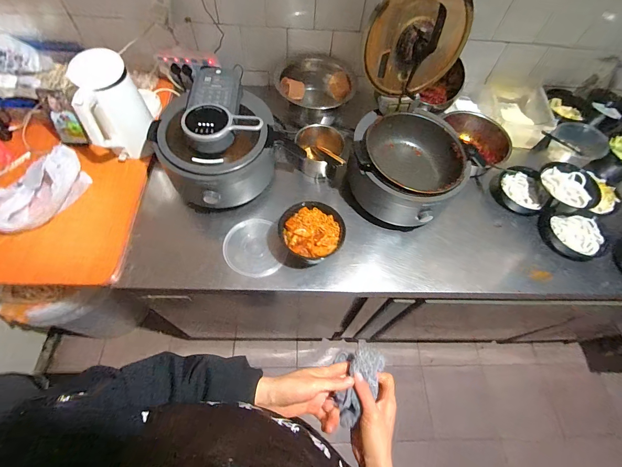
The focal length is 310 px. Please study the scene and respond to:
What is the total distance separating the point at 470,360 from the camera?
165.8 cm

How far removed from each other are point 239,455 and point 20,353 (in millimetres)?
1578

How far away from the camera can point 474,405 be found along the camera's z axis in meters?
1.662

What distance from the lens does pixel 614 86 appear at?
1246mm

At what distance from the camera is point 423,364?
1589mm

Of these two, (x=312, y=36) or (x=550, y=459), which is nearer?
(x=312, y=36)

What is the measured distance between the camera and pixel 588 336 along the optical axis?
5.266 feet

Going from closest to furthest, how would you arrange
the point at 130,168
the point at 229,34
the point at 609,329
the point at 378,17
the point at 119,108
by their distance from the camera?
the point at 378,17 < the point at 119,108 < the point at 130,168 < the point at 229,34 < the point at 609,329

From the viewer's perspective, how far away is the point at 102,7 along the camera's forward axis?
95.1 centimetres

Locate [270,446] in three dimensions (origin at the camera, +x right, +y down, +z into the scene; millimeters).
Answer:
(-35, 186, 266)

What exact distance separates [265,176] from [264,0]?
58.4cm

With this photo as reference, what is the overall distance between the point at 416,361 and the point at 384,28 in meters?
1.503

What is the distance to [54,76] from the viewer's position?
3.321 ft

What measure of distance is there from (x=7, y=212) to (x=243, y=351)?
3.586ft

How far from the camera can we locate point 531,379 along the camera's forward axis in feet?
5.148

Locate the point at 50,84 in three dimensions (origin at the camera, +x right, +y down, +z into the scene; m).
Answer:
(-0.859, -0.492, 1.006)

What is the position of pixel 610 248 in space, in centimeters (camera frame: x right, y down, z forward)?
(94.6, 4.9, 96.5)

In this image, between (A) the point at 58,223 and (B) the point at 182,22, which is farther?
(B) the point at 182,22

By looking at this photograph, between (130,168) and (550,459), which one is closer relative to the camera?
(130,168)

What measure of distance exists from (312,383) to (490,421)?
5.535 ft

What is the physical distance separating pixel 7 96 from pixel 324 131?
94.9cm

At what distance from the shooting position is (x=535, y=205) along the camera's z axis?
0.976 m

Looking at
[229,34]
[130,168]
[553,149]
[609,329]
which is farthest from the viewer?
[609,329]
